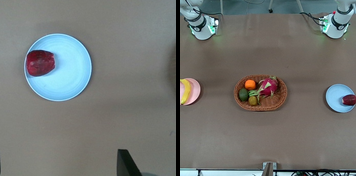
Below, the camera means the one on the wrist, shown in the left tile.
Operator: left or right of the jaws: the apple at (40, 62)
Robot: left
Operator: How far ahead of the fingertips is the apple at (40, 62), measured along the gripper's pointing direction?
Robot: about 38.8 cm
